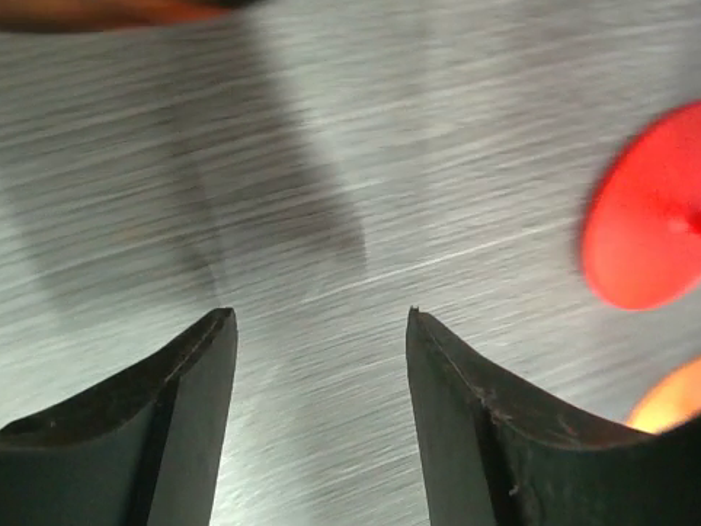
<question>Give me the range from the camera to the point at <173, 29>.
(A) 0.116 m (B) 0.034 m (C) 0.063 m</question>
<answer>(A) 0.116 m</answer>
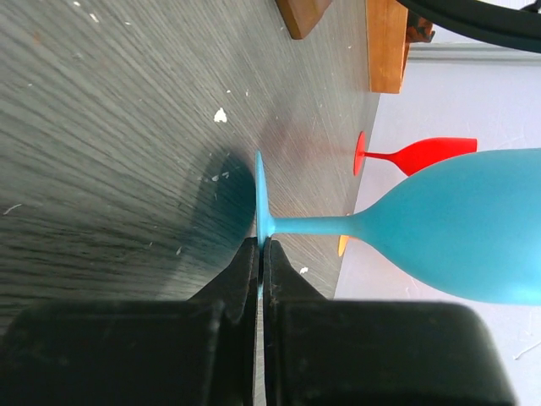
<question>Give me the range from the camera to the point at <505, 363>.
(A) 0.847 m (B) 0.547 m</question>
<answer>(B) 0.547 m</answer>
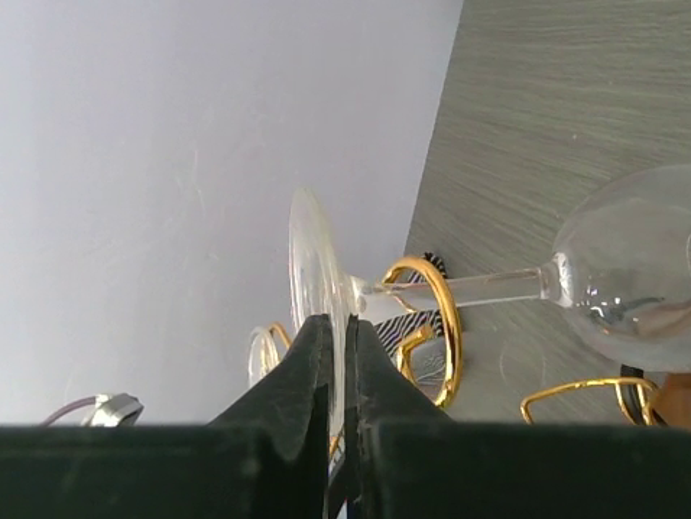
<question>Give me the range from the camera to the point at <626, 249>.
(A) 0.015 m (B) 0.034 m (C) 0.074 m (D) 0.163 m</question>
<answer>(D) 0.163 m</answer>
